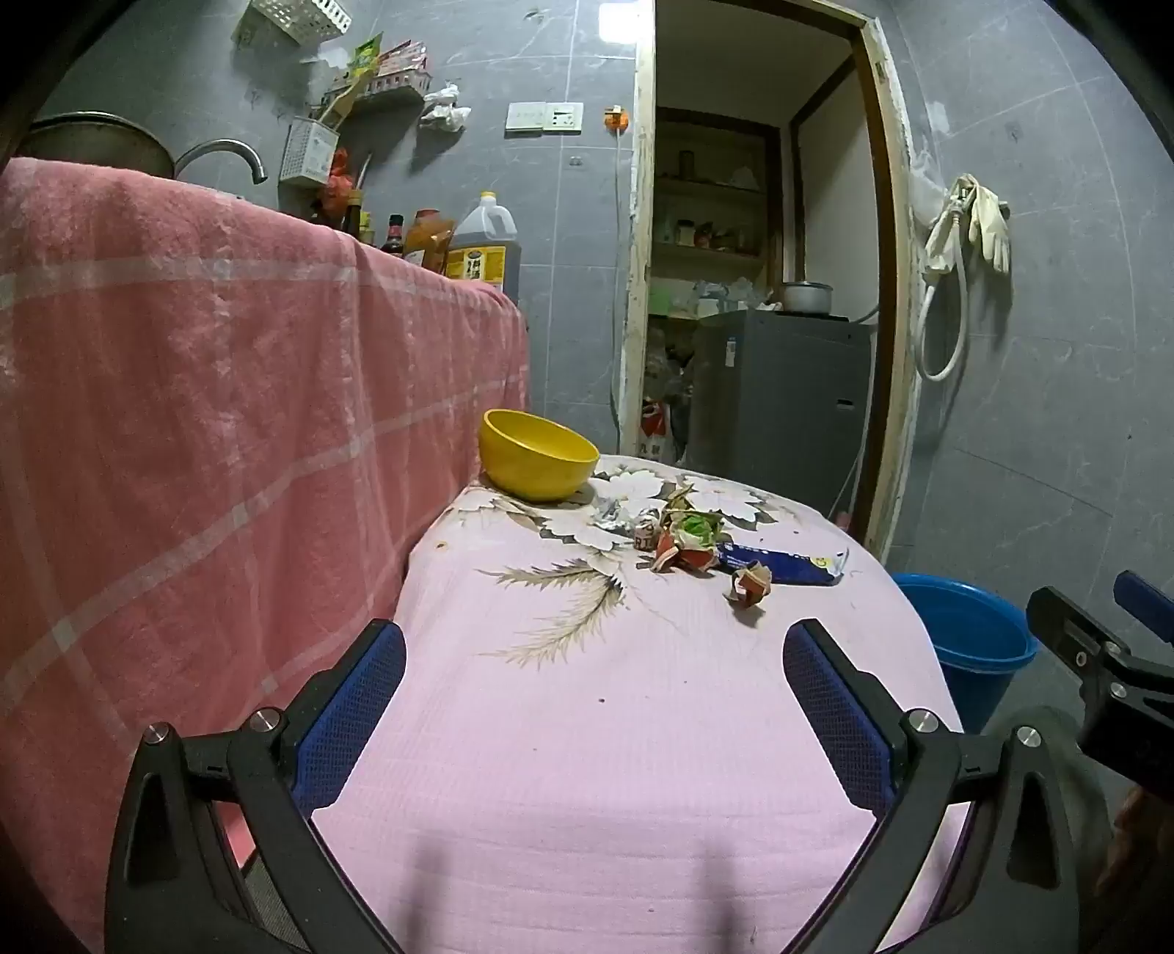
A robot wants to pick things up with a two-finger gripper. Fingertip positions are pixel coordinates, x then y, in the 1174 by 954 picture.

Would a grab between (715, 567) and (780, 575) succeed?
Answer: No

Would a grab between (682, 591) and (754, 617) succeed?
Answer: No

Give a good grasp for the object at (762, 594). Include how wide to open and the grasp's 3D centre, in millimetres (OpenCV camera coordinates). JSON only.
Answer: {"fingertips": [[712, 585], [784, 598]], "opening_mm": 59, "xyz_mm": [124, 76, 330]}

